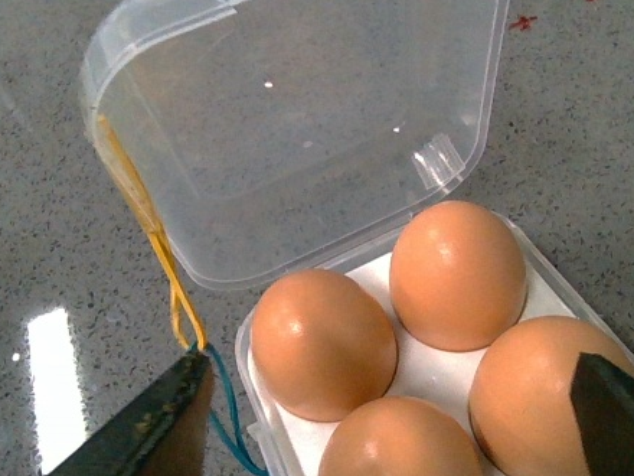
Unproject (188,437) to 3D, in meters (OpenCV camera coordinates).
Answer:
(-0.019, 0.030, 0.086)

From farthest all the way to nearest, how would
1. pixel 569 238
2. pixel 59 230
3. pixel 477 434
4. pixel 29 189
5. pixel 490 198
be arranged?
1. pixel 29 189
2. pixel 59 230
3. pixel 490 198
4. pixel 569 238
5. pixel 477 434

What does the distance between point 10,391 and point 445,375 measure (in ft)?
0.592

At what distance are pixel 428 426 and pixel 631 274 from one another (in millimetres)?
122

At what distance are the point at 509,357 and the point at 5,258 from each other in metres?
0.254

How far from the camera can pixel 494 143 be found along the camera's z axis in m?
0.271

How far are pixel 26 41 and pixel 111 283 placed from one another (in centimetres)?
27.9

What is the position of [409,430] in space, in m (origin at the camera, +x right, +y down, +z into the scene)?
(0.023, 0.047, 0.138)

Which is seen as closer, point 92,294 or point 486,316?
point 486,316

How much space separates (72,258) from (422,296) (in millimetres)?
187

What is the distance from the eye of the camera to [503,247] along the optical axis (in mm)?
167

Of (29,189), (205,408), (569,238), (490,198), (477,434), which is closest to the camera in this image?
(205,408)

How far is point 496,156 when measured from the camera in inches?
10.42

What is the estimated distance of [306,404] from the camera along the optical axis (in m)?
0.160

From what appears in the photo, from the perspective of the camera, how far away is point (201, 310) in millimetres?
244

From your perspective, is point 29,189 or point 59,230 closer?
point 59,230

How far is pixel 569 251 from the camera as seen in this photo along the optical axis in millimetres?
225

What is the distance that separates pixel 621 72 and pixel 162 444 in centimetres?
29.2

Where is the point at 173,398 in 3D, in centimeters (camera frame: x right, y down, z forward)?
(-2.1, 2.4, 8.5)

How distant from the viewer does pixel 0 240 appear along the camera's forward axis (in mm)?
301

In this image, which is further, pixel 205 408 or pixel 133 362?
pixel 133 362

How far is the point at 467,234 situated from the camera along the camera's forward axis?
6.52 inches

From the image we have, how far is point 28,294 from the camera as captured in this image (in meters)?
0.272
